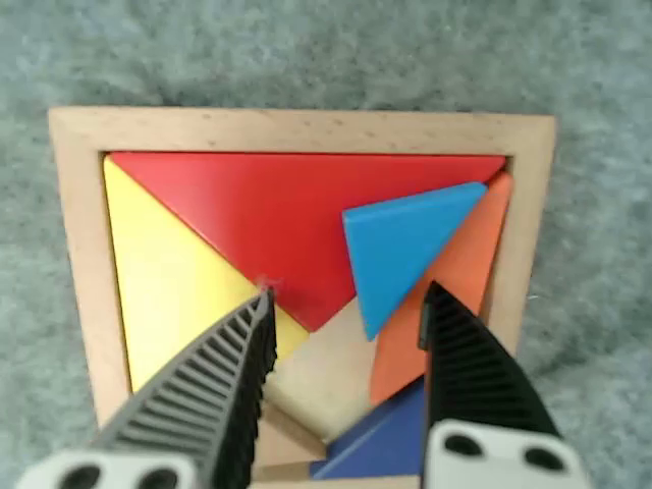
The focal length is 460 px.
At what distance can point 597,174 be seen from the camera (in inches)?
5.10

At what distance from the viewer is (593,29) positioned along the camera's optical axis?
11.8 centimetres

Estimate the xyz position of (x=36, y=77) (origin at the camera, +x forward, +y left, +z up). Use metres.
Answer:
(0.112, 0.070, 0.041)

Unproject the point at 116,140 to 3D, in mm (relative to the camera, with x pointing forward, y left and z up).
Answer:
(109, 49, 25)

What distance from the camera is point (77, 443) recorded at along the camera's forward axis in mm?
144

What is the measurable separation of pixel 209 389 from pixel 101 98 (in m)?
0.08

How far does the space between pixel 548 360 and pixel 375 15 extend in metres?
0.12

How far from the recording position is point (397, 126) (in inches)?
4.45

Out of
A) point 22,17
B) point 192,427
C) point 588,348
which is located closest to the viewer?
point 192,427

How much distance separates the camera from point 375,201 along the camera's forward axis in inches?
4.62

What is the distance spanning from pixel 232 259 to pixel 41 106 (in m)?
0.06

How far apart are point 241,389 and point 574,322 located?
0.11m

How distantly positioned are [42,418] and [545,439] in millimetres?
140

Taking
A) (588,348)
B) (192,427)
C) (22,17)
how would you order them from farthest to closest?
(588,348)
(22,17)
(192,427)

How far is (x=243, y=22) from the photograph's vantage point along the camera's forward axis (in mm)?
111

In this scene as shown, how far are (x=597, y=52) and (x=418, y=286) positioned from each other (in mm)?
77

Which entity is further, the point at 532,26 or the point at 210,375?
the point at 532,26

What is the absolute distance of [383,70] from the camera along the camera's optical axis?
0.12 m

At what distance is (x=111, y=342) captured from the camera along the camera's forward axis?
12.5 centimetres

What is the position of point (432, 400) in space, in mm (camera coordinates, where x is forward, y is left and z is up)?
(86, -20, -29)

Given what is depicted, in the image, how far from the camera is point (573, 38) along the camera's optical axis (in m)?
0.12

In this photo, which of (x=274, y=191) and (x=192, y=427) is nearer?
(x=192, y=427)
